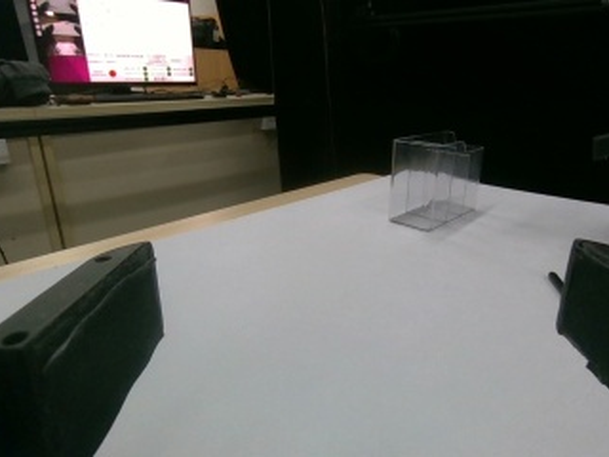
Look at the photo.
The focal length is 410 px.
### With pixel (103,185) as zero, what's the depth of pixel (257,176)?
~1.6 ft

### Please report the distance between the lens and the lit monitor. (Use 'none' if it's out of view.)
~5.4 ft

